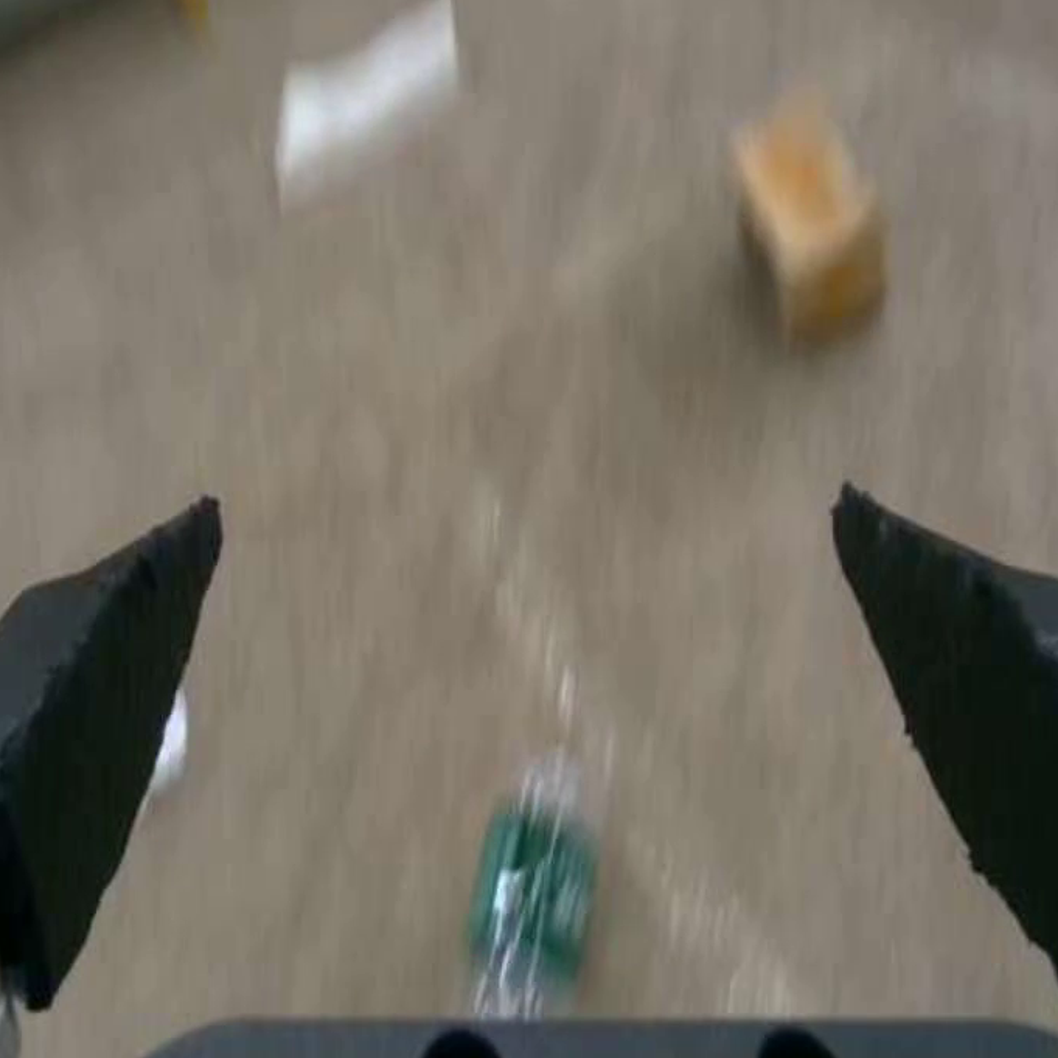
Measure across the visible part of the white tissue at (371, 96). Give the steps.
Actual span ≈ 23.3 cm
Edges: (275, 146), (459, 51)
Span in the image = √((459 - 275)² + (146 - 51)²) = 207 px
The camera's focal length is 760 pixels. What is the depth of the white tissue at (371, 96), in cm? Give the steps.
Depth = focal length × actual span / span in the image = 760 × 23.3 / 207 = 85.5 cm
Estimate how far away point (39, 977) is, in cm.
7.7
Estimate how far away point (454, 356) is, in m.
0.65
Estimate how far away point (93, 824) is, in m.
0.09
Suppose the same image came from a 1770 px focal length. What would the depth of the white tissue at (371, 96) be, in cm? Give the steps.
Depth = focal length × actual span / span in the image = 1770 × 23.3 / 207 = 199.2 cm
